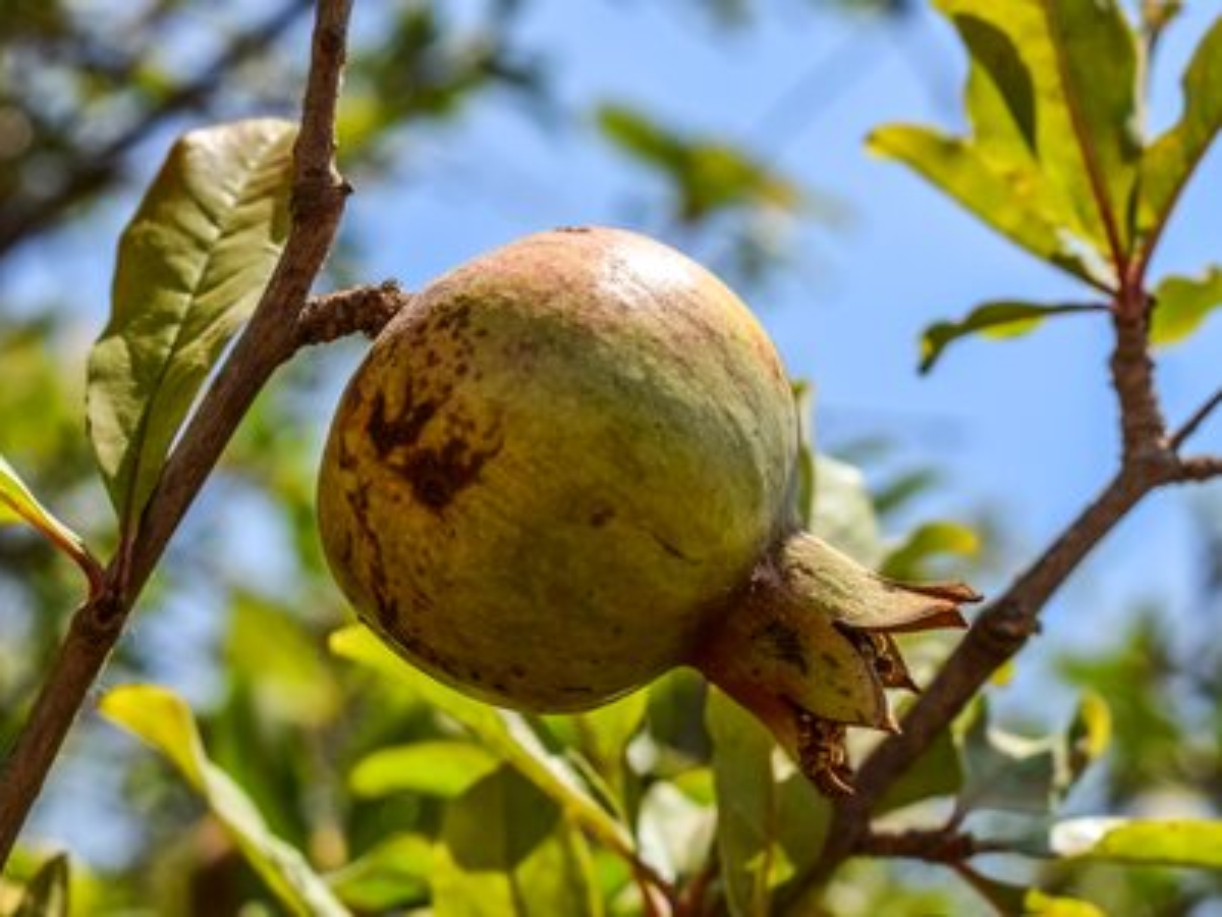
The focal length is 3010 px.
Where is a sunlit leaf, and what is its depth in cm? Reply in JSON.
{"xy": [184, 294], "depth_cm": 43.5}
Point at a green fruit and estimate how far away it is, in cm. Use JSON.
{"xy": [600, 493], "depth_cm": 37.9}
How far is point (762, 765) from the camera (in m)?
0.458
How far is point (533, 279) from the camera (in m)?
0.390
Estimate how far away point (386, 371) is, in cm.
39.3
